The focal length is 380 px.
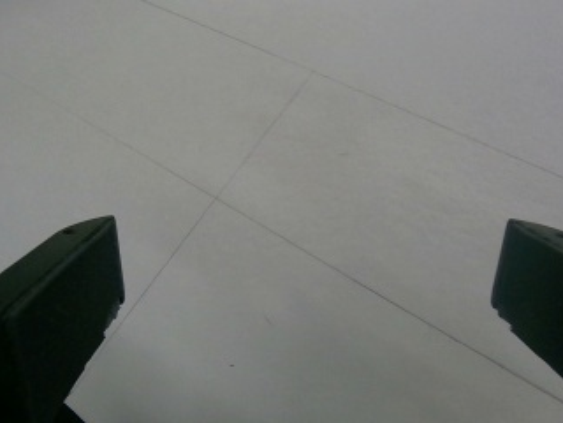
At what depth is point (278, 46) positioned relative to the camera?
0.744 ft

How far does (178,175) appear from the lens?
7.75 inches

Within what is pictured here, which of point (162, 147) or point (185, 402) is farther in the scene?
point (162, 147)

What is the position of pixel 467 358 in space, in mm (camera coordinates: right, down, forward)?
(74, 59, 155)

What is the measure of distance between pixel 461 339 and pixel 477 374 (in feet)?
0.045

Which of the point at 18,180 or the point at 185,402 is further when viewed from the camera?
the point at 18,180

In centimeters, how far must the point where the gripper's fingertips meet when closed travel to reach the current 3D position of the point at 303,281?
6.4

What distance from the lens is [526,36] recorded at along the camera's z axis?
0.710 feet

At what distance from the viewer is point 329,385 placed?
154mm

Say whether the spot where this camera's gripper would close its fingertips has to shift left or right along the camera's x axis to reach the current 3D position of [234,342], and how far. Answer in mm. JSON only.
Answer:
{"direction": "left", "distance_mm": 25}

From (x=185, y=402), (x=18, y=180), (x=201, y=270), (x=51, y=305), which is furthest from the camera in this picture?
(x=18, y=180)

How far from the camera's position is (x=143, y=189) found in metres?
0.195

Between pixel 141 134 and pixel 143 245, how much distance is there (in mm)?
65

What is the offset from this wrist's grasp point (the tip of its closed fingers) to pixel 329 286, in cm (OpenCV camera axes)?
(1.6, 2.7, 5.7)

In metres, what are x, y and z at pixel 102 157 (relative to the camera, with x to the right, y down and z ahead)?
(-0.097, -0.029, 0.204)

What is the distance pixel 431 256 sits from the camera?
0.563 ft

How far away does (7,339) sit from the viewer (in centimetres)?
5.4

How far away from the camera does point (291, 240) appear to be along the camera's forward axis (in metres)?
0.179

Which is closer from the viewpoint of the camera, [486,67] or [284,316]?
[284,316]

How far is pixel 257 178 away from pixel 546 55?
171mm

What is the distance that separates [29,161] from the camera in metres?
0.207

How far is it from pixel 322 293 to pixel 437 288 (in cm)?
4.9

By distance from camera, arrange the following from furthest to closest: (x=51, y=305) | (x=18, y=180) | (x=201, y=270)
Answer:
(x=18, y=180) > (x=201, y=270) > (x=51, y=305)

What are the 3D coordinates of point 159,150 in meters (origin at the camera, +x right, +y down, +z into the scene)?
(-0.066, -0.033, 0.204)

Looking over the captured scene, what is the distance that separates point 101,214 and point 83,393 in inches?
3.25

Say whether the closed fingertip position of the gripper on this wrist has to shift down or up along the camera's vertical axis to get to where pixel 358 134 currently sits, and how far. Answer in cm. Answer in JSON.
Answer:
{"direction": "up", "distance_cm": 4.6}

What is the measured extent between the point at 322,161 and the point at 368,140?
2.6cm
